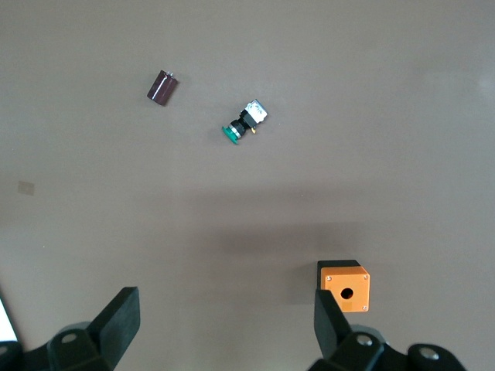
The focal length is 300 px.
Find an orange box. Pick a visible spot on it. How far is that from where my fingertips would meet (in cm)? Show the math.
Where the fingertips would meet: at (229, 295), depth ≈ 16.4 cm
Orange box: at (344, 277), depth ≈ 51.4 cm
Forward = object depth - fingertip depth = 51.4 - 16.4 = 35.0 cm
Right of the fingertips ≈ 17.5 cm
Down from the fingertips ≈ 9.7 cm
Straight-line distance = √(forward² + right² + down²) = √(35.0² + 17.5² + 9.7²) = 40.3 cm
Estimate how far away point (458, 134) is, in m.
0.53
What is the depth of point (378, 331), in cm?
59.6
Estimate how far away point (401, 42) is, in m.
0.51
